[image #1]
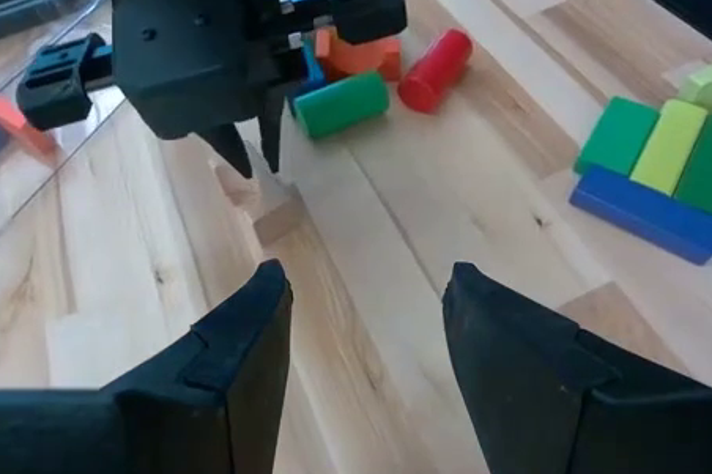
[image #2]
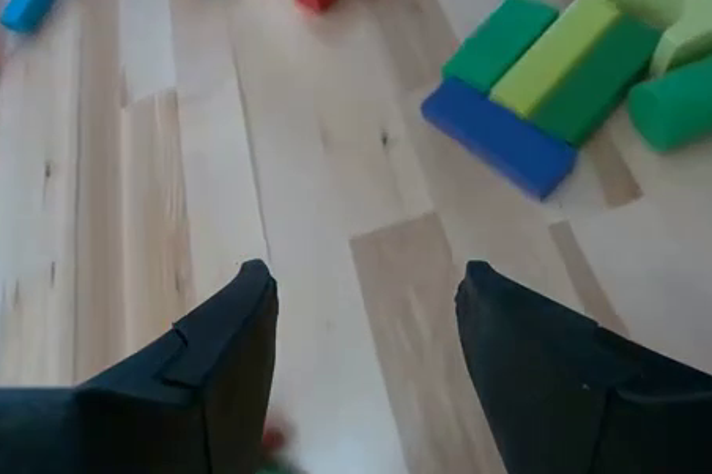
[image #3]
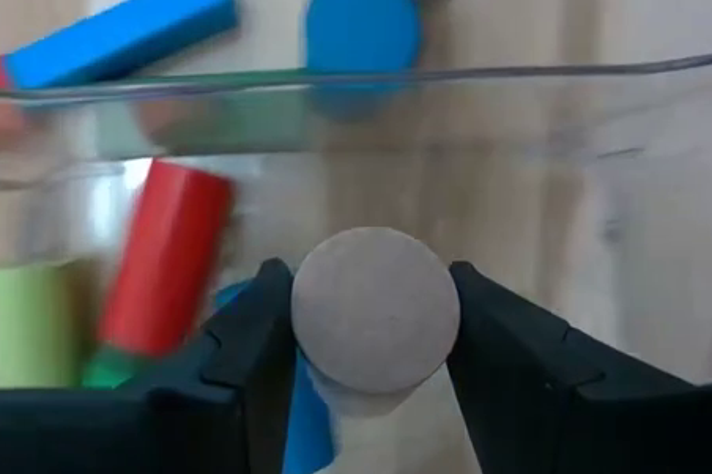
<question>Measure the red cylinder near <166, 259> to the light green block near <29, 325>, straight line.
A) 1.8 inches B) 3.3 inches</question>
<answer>A)</answer>
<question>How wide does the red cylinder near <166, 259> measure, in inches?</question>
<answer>1.1 inches</answer>
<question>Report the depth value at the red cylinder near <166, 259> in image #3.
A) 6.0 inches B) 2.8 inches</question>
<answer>A)</answer>
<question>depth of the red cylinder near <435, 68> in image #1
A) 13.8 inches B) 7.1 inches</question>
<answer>A)</answer>
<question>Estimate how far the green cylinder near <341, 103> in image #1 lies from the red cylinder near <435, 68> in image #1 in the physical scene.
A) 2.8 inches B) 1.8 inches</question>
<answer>A)</answer>
